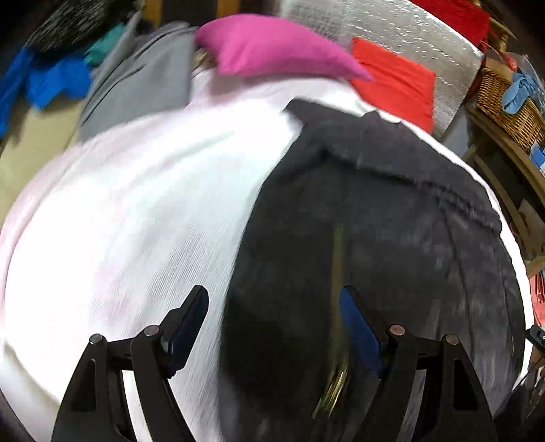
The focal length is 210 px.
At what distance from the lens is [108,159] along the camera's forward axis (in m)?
0.226

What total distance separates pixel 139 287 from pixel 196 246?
0.200 feet

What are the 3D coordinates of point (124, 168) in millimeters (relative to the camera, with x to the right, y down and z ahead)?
(-195, -85, 215)

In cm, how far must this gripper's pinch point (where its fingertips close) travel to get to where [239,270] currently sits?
2.9

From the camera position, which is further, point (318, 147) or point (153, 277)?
point (318, 147)

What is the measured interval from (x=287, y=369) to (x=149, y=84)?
0.535m

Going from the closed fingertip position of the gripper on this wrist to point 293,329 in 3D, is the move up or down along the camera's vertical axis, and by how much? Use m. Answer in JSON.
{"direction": "down", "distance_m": 0.026}

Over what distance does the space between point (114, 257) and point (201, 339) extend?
4.32 inches

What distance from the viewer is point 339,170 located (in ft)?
0.769

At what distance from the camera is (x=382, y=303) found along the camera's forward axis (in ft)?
0.461

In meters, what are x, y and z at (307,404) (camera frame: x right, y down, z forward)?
(0.021, 0.103, 0.093)

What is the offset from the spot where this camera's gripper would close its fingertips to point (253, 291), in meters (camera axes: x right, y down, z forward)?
(-0.012, 0.004, 0.006)

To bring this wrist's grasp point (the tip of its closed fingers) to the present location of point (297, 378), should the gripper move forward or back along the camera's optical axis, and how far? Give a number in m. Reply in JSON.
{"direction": "back", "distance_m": 0.027}

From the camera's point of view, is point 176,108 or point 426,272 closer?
point 426,272

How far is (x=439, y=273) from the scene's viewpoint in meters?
0.158

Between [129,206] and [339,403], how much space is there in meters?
0.251

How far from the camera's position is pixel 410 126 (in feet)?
1.656

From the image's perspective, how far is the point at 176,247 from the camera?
166 mm

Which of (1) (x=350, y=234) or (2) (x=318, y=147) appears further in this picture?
(2) (x=318, y=147)

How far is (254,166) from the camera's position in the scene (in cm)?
24.0

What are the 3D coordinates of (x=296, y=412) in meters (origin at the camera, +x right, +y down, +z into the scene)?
(0.014, 0.107, 0.090)

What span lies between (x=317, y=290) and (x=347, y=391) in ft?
0.248

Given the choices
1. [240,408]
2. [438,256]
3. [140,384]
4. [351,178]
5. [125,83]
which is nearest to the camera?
[140,384]

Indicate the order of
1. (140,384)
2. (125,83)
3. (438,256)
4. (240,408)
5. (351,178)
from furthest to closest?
(125,83) → (351,178) → (438,256) → (240,408) → (140,384)

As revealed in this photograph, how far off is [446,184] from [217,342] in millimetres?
367

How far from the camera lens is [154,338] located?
0.209 feet

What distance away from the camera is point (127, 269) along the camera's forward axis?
0.147 meters
